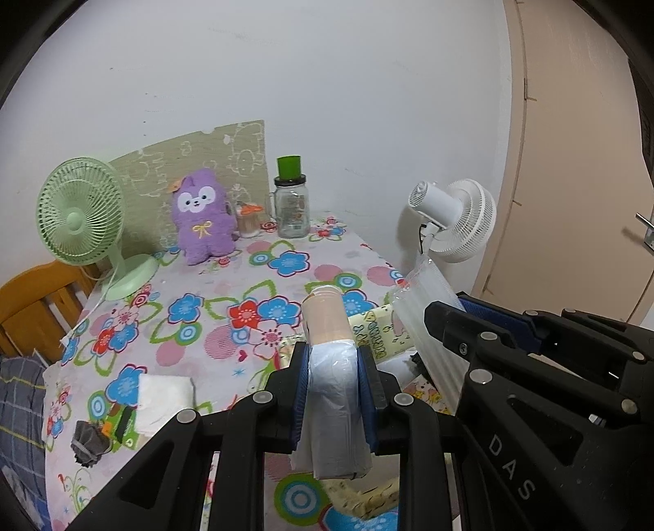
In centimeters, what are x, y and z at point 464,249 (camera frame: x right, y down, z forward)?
(39.6, -10.5, 65.8)

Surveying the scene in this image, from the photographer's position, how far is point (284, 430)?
0.07 meters

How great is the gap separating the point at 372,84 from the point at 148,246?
773 mm

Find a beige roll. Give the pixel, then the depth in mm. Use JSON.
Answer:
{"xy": [327, 323], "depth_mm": 122}

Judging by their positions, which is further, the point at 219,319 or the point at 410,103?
the point at 410,103

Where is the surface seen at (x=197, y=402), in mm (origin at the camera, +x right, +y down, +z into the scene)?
(-162, 144, 255)

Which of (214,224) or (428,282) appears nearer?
(428,282)

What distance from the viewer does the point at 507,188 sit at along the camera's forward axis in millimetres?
890

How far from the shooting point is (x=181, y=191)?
47.4 centimetres

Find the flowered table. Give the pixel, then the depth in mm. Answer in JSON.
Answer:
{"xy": [262, 286], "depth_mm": 436}

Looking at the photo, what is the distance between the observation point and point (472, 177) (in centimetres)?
86.8

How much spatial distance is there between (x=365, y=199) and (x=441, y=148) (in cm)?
36.1

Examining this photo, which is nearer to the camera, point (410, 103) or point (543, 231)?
point (410, 103)

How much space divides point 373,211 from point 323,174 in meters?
0.22

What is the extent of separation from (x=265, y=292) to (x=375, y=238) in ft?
1.78

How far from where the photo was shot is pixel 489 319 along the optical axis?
0.11 m

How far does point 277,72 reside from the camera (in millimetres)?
443

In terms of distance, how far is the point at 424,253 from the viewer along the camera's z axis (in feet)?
2.53

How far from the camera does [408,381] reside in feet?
0.89
